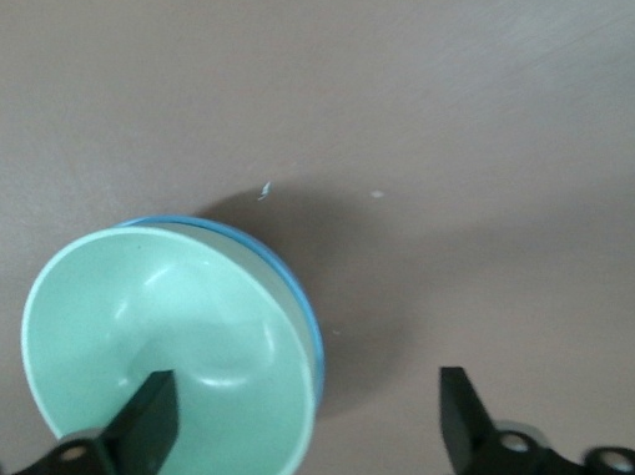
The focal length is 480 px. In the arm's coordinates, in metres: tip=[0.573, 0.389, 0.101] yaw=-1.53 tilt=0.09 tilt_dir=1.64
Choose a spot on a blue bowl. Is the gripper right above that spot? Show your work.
Blue bowl: at (295, 284)
Where the gripper would land: (337, 292)
Gap right in the image ≈ -0.014 m
Gap up in the image ≈ 0.017 m
Image right, in the arm's axes = (cos(yaw), sin(yaw)) = (cos(-1.53), sin(-1.53)) = (0.041, -0.999)
Image up, in the arm's axes = (-sin(yaw), cos(yaw)) = (0.999, 0.041)
Move = gap right × image right + gap up × image up = -0.014 × (0.041, -0.999) + 0.017 × (0.999, 0.041) = (0.016, 0.015) m
Goal = tip + move = (0.573, 0.389) + (0.016, 0.015) = (0.589, 0.404) m
Length of the move = √(0.016² + 0.015²) = 0.022 m
Lined up (within 0.02 m)? 0.022 ≥ 0.02, so no
